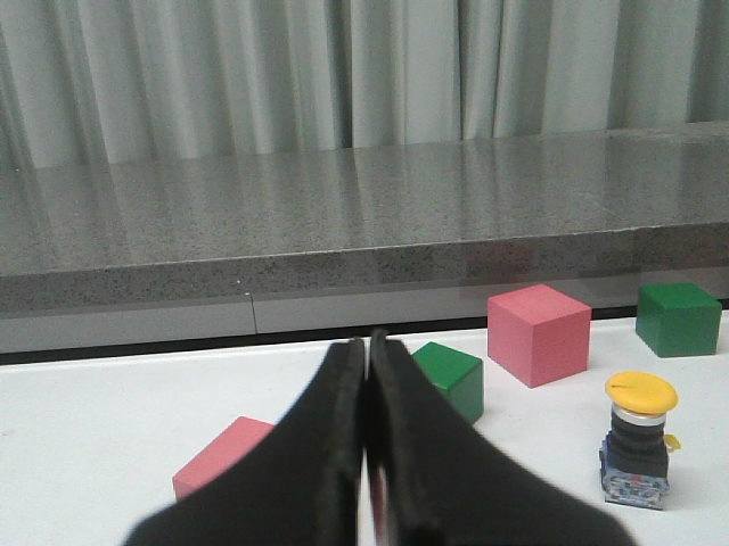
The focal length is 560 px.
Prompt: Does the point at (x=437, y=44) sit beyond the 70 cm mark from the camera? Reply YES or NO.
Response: YES

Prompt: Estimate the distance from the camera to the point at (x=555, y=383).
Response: 47 cm

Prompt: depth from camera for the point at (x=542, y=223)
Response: 56 cm

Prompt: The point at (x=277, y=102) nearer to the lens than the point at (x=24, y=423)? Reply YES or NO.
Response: NO

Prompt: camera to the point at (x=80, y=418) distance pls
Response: 47 cm

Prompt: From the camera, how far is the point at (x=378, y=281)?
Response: 55 cm

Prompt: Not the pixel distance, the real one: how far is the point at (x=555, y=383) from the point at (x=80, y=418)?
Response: 40 cm

